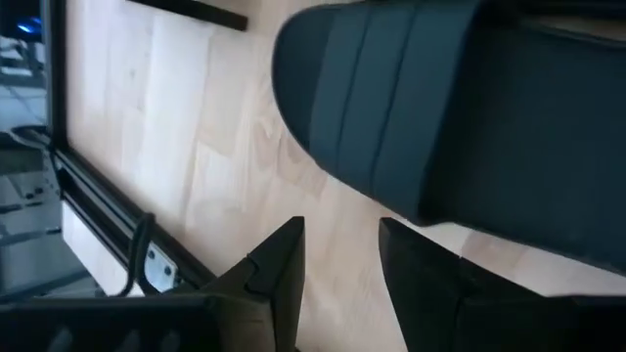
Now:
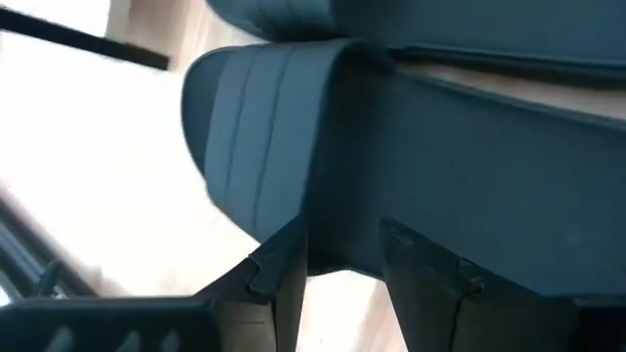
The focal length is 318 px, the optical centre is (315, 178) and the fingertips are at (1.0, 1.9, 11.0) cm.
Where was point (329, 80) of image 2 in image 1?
[466, 35]
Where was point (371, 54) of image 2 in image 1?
[503, 5]
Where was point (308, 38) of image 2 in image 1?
out of view
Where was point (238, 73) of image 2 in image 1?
[352, 33]
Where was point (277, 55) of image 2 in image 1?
[401, 12]
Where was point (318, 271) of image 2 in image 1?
[430, 223]
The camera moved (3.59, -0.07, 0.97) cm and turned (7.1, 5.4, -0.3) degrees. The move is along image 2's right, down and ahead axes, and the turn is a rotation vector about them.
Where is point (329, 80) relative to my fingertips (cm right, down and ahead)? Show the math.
Same point in image 1: (466, 35)
Lens distortion: small
Corrected for the turn = (466, 35) rotated by (-7.1, -5.4, 0.3) degrees = (426, 85)
Parallax in x = 426 − 329 = 97 px
Pixels from centre = 426 − 315 = 111 px
Depth = (focal length × move right − pixels from centre × move ahead) / parallax = (318 × 3.59 − 111 × 0.97) / 97 = (1141.62 − 107.67) / 97 = 1033.95 / 97 = 10.7 cm
Right of the camera = (x − centre x) × depth / focal length = (329 − 315) × 10.7 / 318 = 0.5 cm
Down from the camera = (y − centre y) × depth / focal length = (80 − 178) × 10.7 / 318 = -3.3 cm
Offset = (right, down, depth) − fingertips = (0.5, -3.3, 10.7) − (1.0, 1.9, 11.0) = (-0.5, -5.2, -0.3) cm
Would the fingertips close on that exact spot? no
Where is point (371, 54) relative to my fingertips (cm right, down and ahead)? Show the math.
Same point in image 1: (503, 5)
Lens distortion: small
Corrected for the turn = (503, 5) rotated by (-7.1, -5.4, 0.3) degrees = (456, 61)
Parallax in x = 456 − 371 = 85 px
Pixels from centre = 456 − 315 = 141 px
Depth = (focal length × move right − pixels from centre × move ahead) / parallax = (318 × 3.59 − 141 × 0.97) / 85 = (1141.62 − 136.77) / 85 = 1004.85 / 85 = 11.8 cm
Right of the camera = (x − centre x) × depth / focal length = (371 − 315) × 11.8 / 318 = 2.1 cm
Down from the camera = (y − centre y) × depth / focal length = (54 − 178) × 11.8 / 318 = -4.6 cm
Offset = (right, down, depth) − fingertips = (2.1, -4.6, 11.8) − (1.0, 1.9, 11.0) = (1.1, -6.5, 0.8) cm
Would the fingertips close on that exact spot? no
